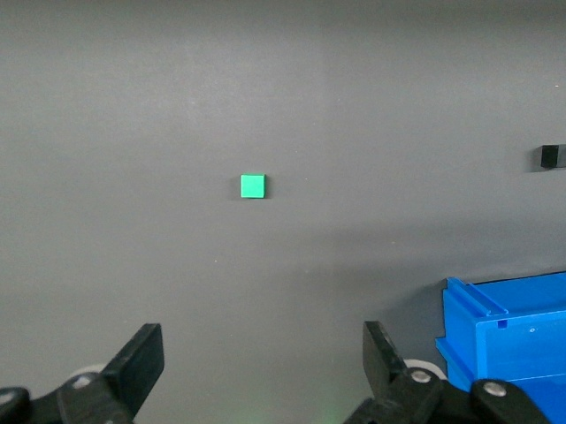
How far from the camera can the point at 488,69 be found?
0.53 metres

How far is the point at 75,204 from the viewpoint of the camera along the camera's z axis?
0.58m

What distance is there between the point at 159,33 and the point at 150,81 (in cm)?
7.4

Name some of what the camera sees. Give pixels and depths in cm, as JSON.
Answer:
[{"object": "blue bin", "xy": [495, 339], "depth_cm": 61.9}, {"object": "green cube", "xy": [254, 185], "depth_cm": 54.8}, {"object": "black cube", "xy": [550, 156], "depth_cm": 54.0}]

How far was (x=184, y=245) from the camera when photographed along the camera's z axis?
0.59 m

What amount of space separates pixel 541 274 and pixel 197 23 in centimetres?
71.1

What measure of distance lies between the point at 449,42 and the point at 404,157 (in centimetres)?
18.5

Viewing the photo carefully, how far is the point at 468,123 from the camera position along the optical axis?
1.794 ft

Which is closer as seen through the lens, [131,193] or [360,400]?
[131,193]

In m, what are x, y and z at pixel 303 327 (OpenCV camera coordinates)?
(0.033, 0.203, 0.621)

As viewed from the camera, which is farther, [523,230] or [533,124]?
[523,230]

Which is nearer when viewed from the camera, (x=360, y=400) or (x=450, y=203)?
(x=450, y=203)

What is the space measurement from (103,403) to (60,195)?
23.40 inches

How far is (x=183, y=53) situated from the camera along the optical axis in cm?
52.9

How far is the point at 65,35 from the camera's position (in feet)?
1.72

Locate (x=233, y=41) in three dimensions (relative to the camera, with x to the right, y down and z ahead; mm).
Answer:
(-81, -268, 525)

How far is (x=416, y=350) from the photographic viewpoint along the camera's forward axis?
2.059 feet

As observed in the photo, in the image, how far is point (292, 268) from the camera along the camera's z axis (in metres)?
0.60
